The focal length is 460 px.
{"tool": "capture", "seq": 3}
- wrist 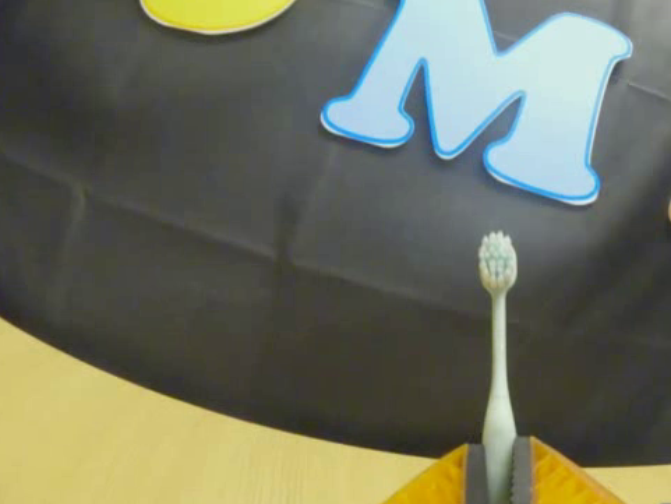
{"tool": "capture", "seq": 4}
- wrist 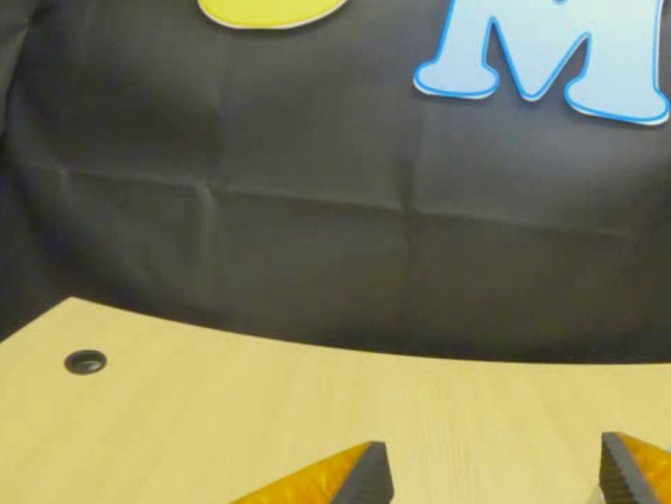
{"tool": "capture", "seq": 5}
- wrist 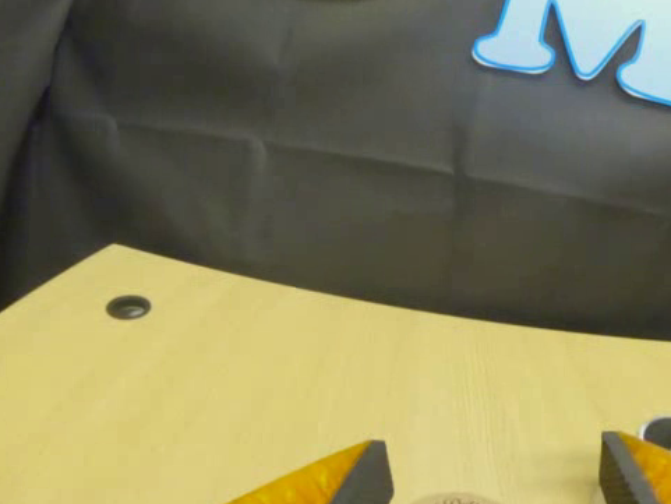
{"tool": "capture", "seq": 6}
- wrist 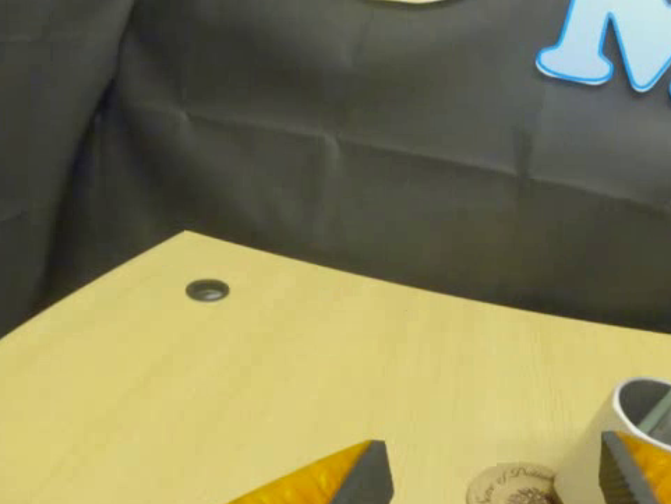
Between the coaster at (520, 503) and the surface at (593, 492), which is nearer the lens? The surface at (593, 492) is closest.
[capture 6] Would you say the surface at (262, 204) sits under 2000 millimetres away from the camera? Yes.
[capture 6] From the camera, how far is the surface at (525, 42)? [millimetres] Somewhere near 604 millimetres.
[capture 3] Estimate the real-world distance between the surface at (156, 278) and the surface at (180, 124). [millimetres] Around 232 millimetres.
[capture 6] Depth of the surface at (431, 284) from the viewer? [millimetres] Roughly 781 millimetres.
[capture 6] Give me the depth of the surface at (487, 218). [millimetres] Somewhere near 713 millimetres.
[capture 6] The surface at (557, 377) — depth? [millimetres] Estimated at 469 millimetres.
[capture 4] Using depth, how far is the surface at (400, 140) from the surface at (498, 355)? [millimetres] The distance is about 428 millimetres.
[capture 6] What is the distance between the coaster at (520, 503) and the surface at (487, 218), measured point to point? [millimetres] It comes to 535 millimetres.
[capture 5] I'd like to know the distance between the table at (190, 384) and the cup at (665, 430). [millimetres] Looks like 438 millimetres.
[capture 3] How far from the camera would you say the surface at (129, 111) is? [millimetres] The camera is 575 millimetres from the surface at (129, 111).
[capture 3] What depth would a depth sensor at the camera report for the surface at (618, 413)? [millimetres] About 583 millimetres.
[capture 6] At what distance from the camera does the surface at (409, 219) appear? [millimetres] Close to 758 millimetres.
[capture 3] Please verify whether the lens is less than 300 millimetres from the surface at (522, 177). No.
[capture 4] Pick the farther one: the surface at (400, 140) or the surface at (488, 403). I'd go with the surface at (400, 140).
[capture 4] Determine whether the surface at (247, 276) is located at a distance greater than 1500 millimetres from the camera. No.
